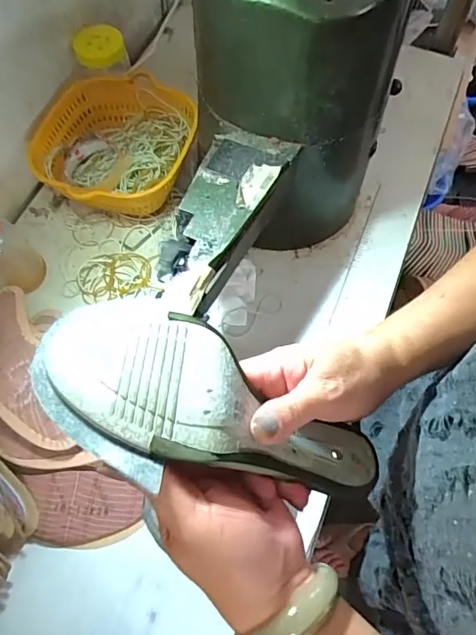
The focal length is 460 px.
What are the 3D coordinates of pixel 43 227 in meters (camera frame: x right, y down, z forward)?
(-0.272, -0.126, 0.648)

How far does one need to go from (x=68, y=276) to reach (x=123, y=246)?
0.085 metres

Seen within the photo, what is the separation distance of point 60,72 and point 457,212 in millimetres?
1235

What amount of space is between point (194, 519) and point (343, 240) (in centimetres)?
49.2

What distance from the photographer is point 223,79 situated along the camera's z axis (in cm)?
47.7

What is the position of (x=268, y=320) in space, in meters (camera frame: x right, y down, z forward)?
(0.038, 0.004, 0.589)

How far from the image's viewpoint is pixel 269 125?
0.463m

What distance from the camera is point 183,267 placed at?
0.405 metres

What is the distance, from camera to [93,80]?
667 millimetres

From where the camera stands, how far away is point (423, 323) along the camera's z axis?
12.39 inches

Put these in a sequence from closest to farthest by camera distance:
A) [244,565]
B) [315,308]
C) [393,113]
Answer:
[244,565] < [315,308] < [393,113]

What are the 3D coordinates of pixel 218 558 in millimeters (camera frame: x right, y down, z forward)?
(-10, 120, 231)

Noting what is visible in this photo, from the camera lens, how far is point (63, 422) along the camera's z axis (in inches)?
9.72

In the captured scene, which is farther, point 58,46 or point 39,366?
point 58,46

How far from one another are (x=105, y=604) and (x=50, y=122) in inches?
24.29

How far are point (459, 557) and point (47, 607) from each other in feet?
1.315

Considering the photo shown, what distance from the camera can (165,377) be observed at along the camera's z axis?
25.6 centimetres

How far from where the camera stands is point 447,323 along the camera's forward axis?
1.024 ft

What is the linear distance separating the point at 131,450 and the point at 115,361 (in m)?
0.051

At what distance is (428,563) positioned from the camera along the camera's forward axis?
27.7cm

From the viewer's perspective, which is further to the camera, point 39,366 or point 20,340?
point 20,340

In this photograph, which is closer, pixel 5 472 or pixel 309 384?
pixel 309 384

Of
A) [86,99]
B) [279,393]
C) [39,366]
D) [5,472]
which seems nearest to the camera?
[39,366]
